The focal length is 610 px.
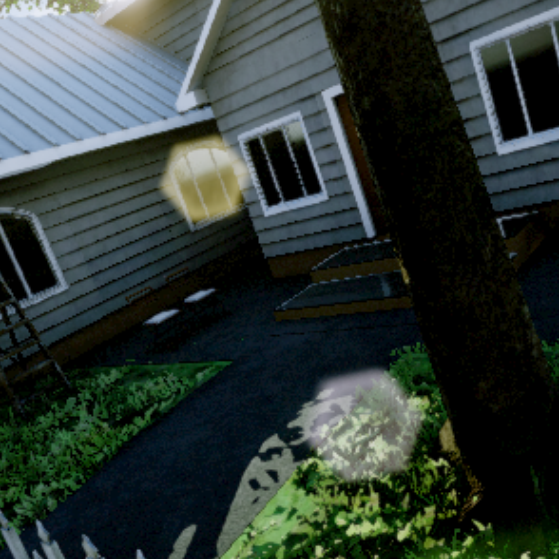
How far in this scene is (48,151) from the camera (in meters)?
9.67

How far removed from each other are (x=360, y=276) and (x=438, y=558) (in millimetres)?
5423

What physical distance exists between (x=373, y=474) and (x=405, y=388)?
109 cm

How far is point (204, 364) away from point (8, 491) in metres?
2.64

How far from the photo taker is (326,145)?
358 inches

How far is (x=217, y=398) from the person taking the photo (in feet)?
20.5

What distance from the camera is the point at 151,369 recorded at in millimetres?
8099

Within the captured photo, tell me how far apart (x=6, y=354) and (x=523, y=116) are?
7.00 m

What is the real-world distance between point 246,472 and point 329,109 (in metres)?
5.81

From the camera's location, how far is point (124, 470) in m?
5.42

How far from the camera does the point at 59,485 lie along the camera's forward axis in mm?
5647

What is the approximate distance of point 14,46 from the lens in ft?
39.9

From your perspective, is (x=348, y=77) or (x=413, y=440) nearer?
(x=348, y=77)

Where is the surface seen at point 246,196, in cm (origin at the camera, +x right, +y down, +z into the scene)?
(-57, -141, 1038)

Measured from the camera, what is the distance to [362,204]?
357 inches

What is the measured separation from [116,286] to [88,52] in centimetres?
540

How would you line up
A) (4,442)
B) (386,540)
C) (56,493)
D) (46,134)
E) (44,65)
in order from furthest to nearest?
(44,65), (46,134), (4,442), (56,493), (386,540)

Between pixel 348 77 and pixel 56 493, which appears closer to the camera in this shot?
pixel 348 77

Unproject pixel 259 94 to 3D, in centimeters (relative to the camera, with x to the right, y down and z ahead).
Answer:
(-31, -287, 943)

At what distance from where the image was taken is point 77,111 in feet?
35.6

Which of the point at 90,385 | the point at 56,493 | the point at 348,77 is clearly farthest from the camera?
the point at 90,385

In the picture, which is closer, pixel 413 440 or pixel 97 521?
pixel 413 440

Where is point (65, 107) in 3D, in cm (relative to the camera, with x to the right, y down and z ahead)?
(-378, -304, 1074)
